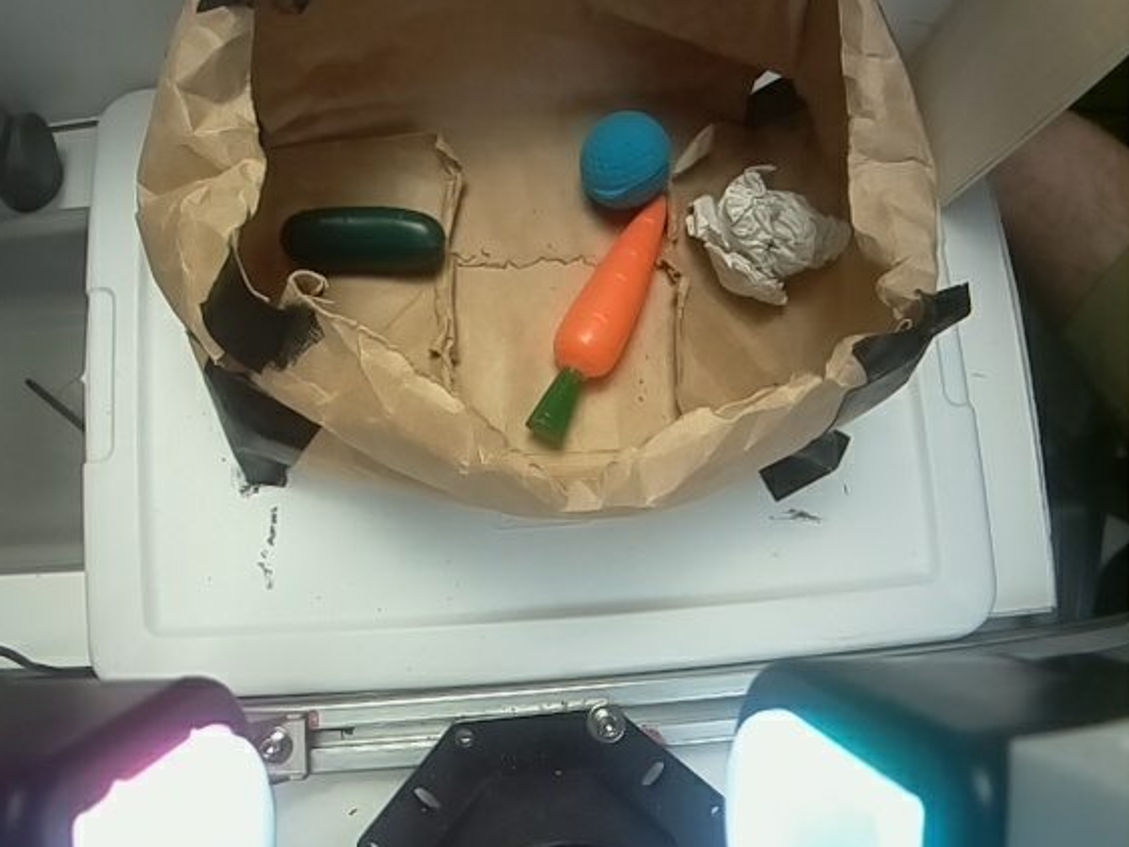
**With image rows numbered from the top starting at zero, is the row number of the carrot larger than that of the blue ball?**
yes

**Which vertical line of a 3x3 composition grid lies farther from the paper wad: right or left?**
left

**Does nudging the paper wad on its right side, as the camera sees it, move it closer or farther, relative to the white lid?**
closer

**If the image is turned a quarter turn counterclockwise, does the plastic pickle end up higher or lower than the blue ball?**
lower

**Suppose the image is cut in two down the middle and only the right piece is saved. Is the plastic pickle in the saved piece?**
no

